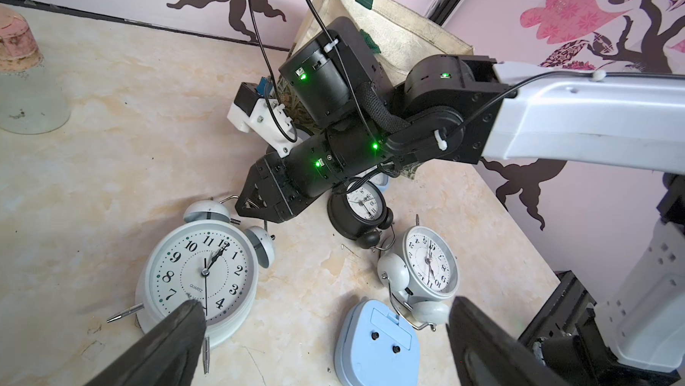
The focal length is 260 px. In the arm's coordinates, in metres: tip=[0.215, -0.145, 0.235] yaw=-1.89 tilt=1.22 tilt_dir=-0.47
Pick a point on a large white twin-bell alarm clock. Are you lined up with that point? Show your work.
Large white twin-bell alarm clock: at (199, 279)
Going straight down, the gripper lands at: (231, 373)
Offset right in the picture ≈ -0.052 m
Offset up in the picture ≈ 0.064 m
Picture right, in the arm's axes = (cos(yaw), sin(yaw)) = (cos(-1.89), sin(-1.89)) = (-0.314, -0.949)
Picture up, in the arm's axes = (-sin(yaw), cos(yaw)) = (0.949, -0.314)
Move = offset right * picture right + offset up * picture up = -0.052 * (-0.314, -0.949) + 0.064 * (0.949, -0.314) = (0.077, 0.029) m
Target = tip + move = (0.215, -0.145) + (0.077, 0.029) = (0.292, -0.116) m
Distance to move = sqrt(0.077^2 + 0.029^2) = 0.082 m
Lined up (within 0.02 m)? 0.082 >= 0.02, so no
